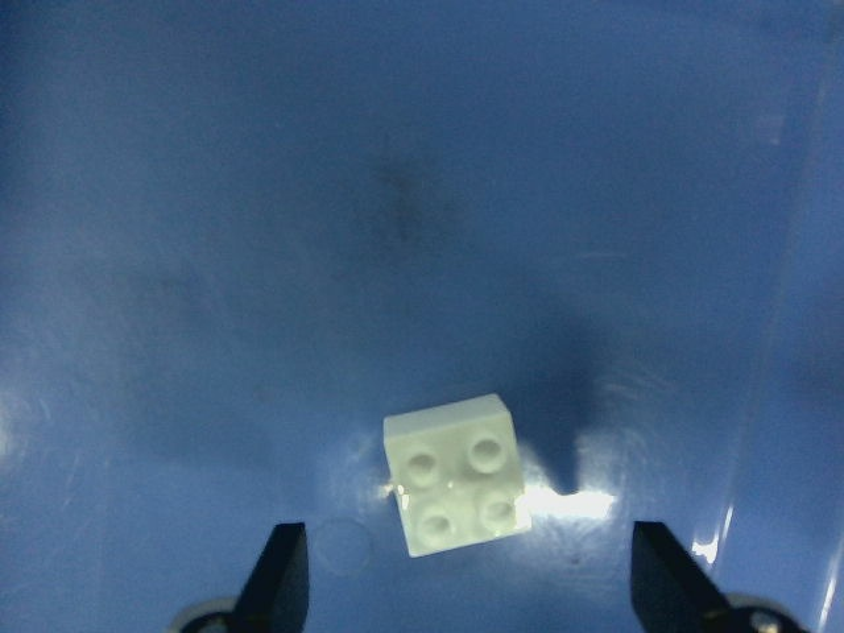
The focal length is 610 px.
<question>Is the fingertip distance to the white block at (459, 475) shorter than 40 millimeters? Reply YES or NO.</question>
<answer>YES</answer>
